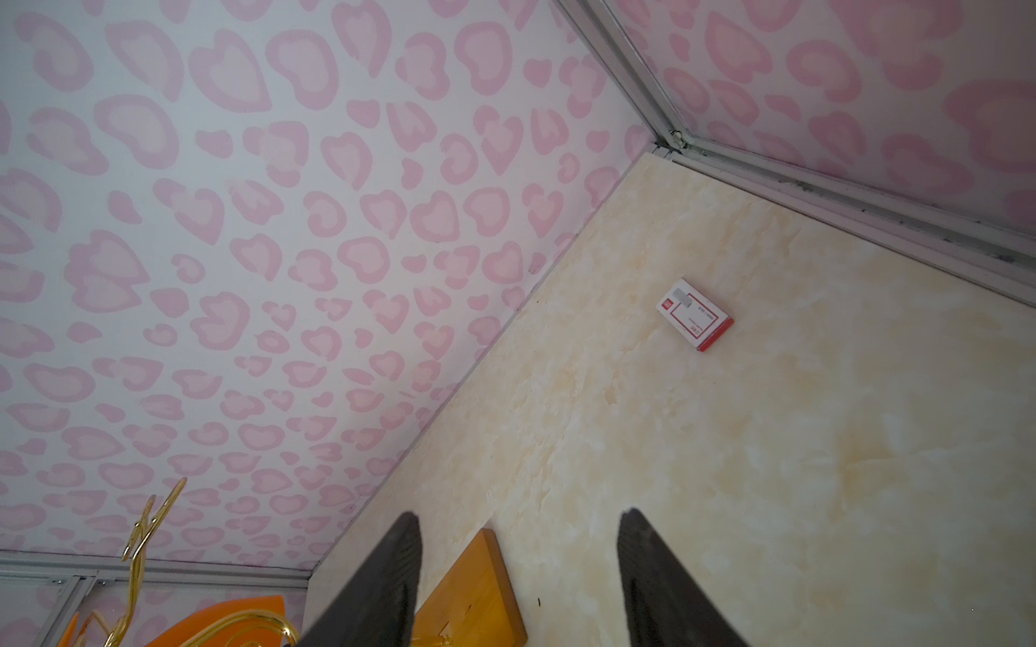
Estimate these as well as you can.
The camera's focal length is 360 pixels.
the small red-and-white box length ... 6.9 centimeters.
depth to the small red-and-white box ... 36.1 centimeters.
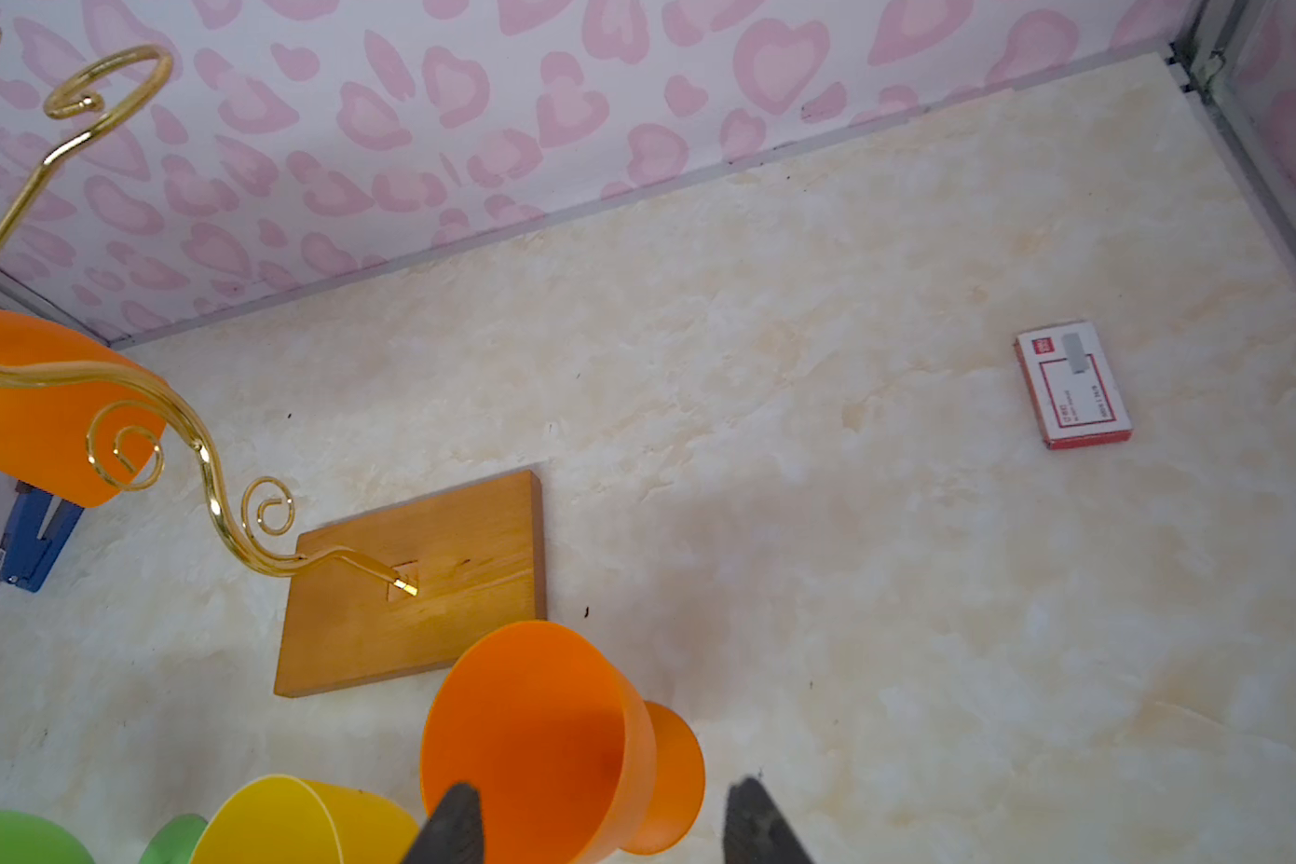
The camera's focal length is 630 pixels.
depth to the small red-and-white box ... 35.9 centimeters.
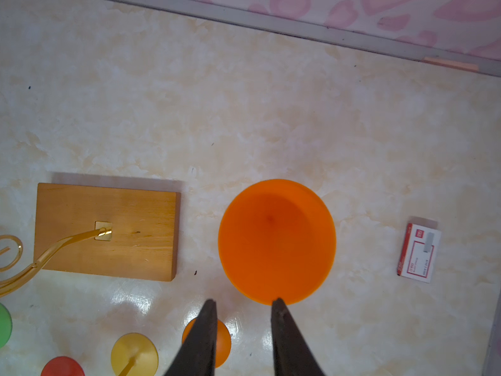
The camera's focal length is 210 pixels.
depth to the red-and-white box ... 29.2 centimeters.
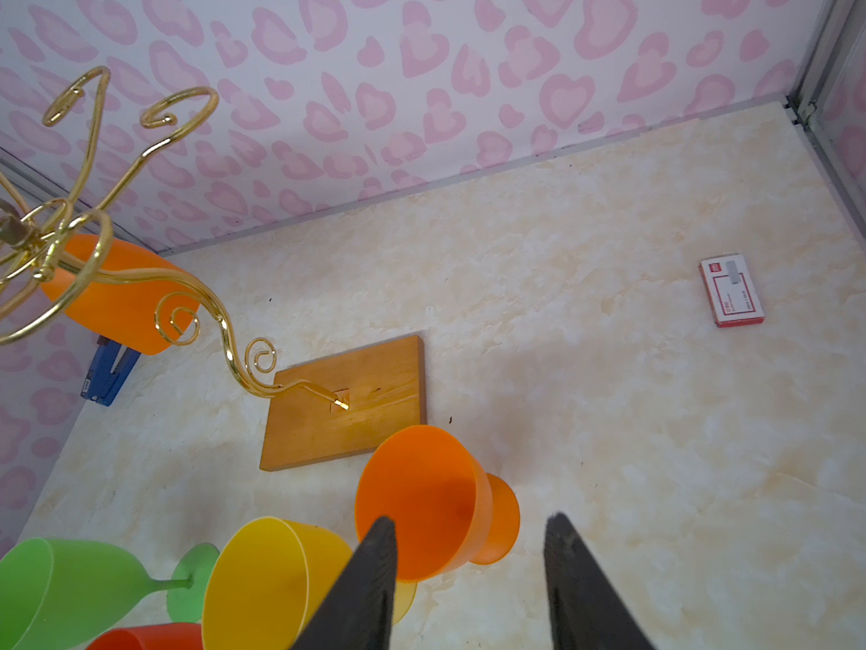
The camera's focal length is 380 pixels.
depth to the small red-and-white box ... 38.5 centimeters.
